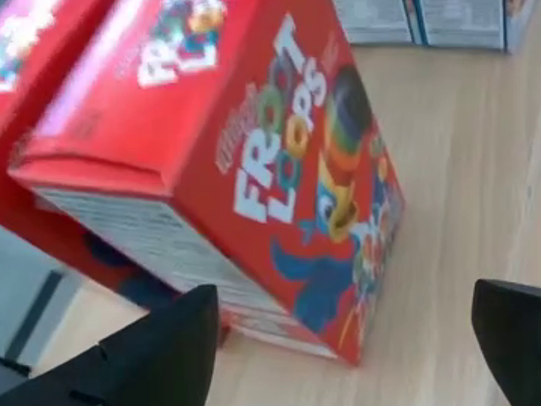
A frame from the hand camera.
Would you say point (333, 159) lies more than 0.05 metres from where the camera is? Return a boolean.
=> True
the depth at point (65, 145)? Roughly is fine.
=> 0.10 metres.
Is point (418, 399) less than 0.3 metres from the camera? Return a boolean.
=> True
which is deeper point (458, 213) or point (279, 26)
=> Point (458, 213).
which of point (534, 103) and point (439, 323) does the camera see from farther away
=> Point (534, 103).
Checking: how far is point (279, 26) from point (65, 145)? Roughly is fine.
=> 0.05 metres.
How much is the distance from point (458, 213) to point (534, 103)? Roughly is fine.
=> 0.06 metres.
